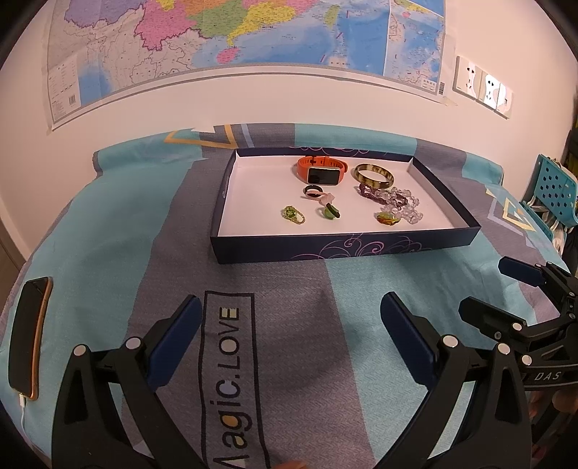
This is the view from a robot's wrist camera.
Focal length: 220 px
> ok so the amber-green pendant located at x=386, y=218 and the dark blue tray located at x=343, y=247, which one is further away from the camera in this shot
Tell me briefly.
The amber-green pendant lies farther out.
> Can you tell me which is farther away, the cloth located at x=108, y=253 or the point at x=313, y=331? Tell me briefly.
My answer is the cloth located at x=108, y=253.
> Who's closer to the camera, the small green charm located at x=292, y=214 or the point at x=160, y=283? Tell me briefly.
The point at x=160, y=283 is closest.
